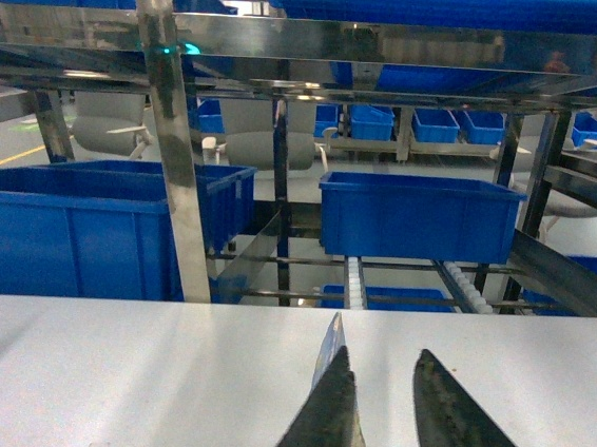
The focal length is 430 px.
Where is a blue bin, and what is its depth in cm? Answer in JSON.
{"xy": [462, 232], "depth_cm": 99.4}
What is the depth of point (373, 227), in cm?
98.6
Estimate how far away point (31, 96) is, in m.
1.124
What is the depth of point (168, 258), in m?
0.659
